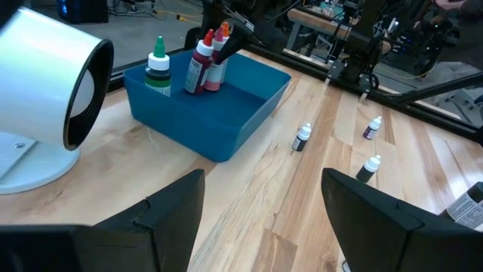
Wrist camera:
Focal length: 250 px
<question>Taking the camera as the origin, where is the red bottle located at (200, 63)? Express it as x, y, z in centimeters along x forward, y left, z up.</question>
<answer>(42.7, 7.5, 13.2)</answer>
